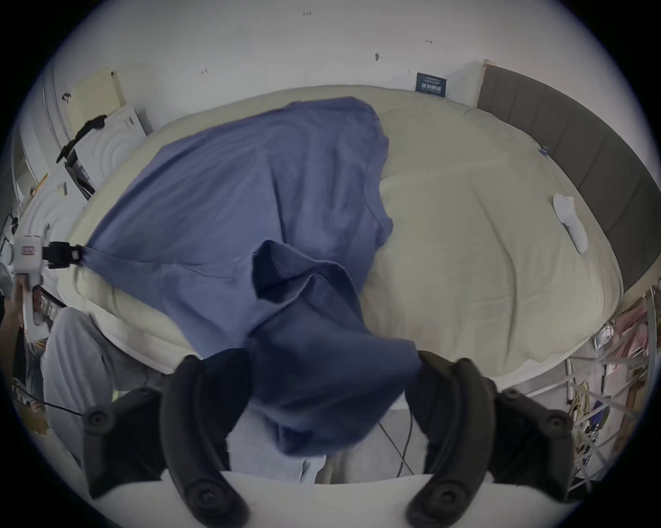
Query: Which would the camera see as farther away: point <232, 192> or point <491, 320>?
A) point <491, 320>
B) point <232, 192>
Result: B)
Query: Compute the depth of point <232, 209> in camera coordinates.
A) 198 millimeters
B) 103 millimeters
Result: A)
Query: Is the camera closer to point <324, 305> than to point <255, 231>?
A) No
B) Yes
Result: B)
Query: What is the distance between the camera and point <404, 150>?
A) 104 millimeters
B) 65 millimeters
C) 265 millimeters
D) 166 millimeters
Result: C)
